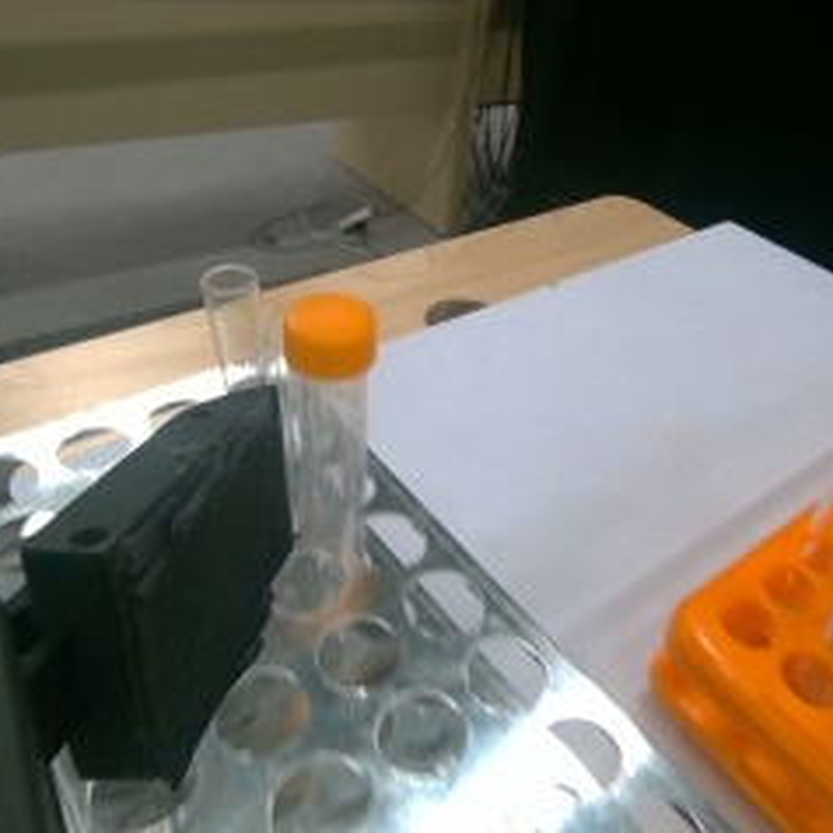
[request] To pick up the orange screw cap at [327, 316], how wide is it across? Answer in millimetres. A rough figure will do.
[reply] 20 millimeters
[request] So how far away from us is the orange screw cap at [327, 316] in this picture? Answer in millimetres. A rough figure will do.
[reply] 171 millimeters
